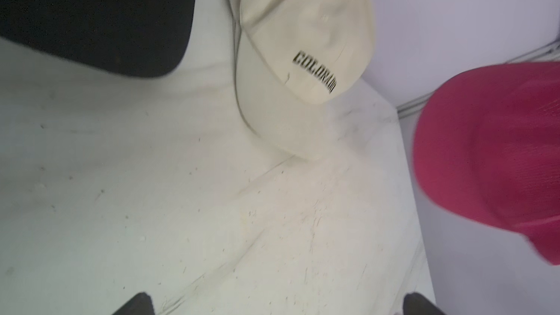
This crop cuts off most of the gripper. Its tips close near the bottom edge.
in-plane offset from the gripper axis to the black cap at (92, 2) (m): left: 0.125, up: 0.102
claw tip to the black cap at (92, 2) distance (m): 0.209
